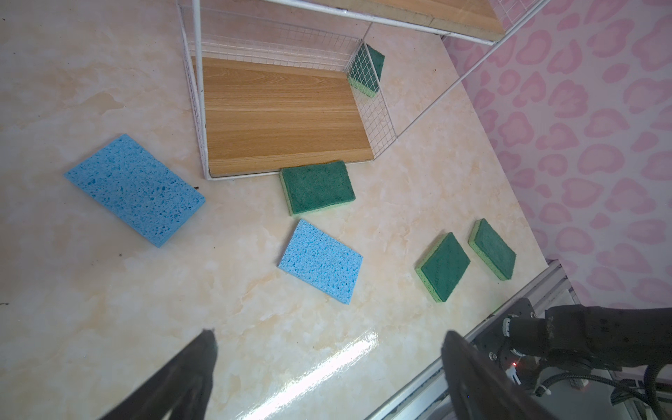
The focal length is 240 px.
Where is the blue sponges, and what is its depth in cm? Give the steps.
Pixel: (319, 260)
Endpoints: (288, 242), (356, 280)
Size in pixels = sqrt((356 - 288)^2 + (280 - 242)^2) = 78 px
True size: about 11.9 cm
Distance = focal length * true size / size in pixels = 240 * 11.9 / 78 = 36.6 cm
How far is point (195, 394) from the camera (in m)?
0.080
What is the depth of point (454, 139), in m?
0.607
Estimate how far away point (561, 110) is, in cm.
58.1
